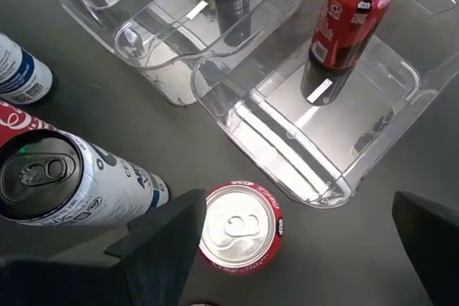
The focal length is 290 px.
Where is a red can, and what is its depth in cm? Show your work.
Location: (240, 228)
Opposite edges: (235, 272), (249, 181)
Span in the image = √((249 - 235)² + (272 - 181)²) = 92 px
Real span ≈ 6.1 cm
Depth = focal length · real span / span in the image = 290 · 6.1 / 92 = 19.2 cm
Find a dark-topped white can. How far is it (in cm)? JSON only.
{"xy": [55, 187], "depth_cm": 16.2}
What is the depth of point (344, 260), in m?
0.310
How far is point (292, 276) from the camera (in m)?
0.303
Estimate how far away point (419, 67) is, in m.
0.370
